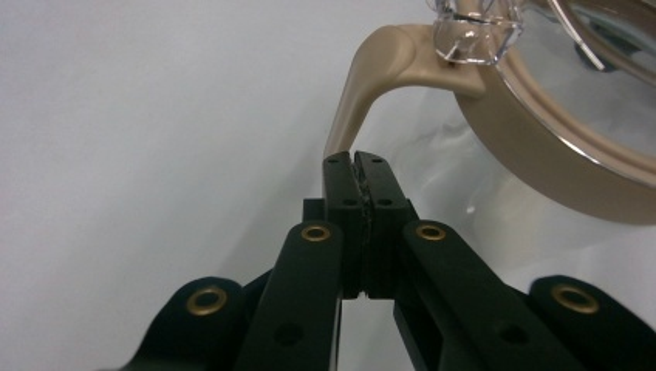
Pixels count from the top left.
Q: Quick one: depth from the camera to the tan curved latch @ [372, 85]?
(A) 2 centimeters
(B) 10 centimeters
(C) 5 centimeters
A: B
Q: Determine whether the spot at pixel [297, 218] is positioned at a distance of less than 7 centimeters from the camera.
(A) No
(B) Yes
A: A
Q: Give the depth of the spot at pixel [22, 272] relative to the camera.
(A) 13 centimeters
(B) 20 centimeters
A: A
